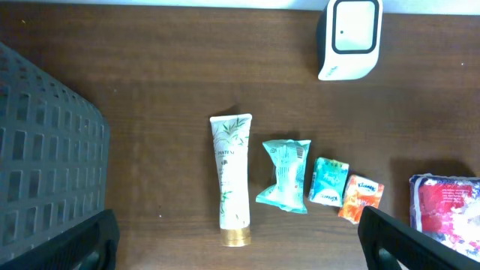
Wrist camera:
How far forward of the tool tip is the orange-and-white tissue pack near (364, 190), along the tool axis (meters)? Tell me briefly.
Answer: About 0.256 metres along the axis.
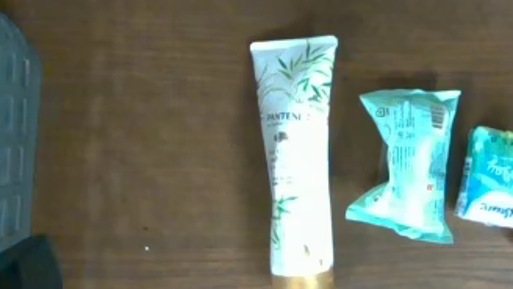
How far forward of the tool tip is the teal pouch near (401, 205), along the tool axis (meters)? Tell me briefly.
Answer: About 0.233 metres along the axis.
